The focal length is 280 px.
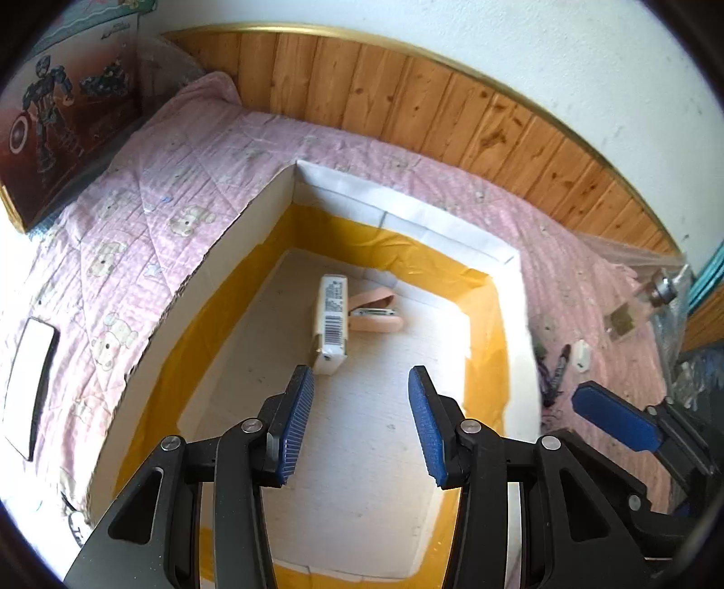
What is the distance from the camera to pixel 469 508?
0.045 metres

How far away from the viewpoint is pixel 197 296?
14.6 centimetres

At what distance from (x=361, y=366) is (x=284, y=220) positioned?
0.518 feet

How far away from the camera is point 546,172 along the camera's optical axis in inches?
18.74

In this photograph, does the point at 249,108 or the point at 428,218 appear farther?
the point at 249,108

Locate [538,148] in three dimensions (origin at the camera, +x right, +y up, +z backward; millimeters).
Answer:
(386, 325, -440)

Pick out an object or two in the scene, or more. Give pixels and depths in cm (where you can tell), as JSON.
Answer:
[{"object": "white cardboard box", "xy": [512, 326], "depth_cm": 20.3}, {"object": "small white adapter", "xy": [580, 356], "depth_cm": 31.7}, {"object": "pink stapler", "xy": [376, 313], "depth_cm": 27.1}, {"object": "barcode", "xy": [331, 324], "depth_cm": 21.5}, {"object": "glass bottle", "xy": [634, 313]}]

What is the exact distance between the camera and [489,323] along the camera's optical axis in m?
0.245

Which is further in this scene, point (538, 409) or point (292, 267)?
point (292, 267)

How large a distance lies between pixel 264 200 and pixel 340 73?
0.445m

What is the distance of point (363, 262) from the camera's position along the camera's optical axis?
292 mm

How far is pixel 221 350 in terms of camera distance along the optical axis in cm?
20.8

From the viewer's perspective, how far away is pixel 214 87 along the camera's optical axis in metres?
0.428

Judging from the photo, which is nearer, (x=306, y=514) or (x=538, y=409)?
(x=538, y=409)

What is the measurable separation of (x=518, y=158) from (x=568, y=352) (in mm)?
415

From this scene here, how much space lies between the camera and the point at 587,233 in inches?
21.55

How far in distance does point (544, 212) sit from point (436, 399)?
0.684 m

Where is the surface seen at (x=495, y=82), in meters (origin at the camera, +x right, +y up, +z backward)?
(0.263, 0.418, -0.364)
